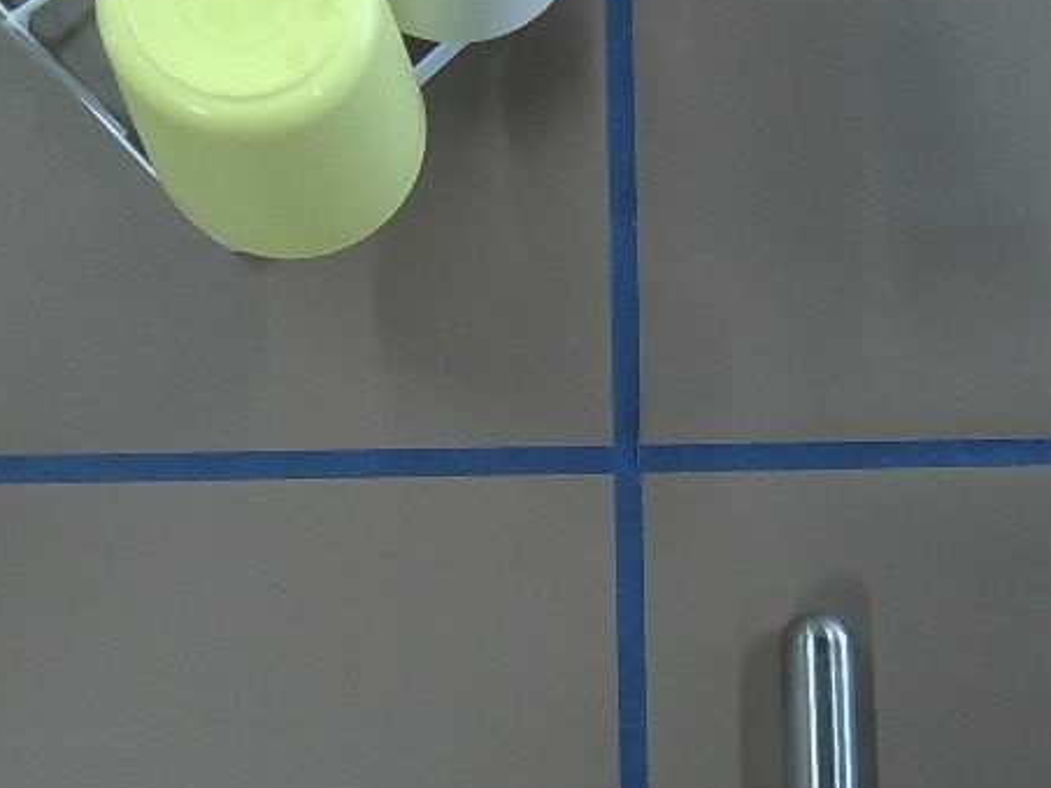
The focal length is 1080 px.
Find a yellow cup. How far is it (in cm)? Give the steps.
Pixel: (245, 19)
Opposite edges: (131, 115), (391, 14)
Span in the image = √((391 - 131)² + (115 - 14)²) = 279 px
True span ≈ 6.0 cm
Depth = focal length × true span / span in the image = 1080 × 6.0 / 279 = 23.2 cm
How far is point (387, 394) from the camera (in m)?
0.38
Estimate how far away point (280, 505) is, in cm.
37.3
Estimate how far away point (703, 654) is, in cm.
38.0
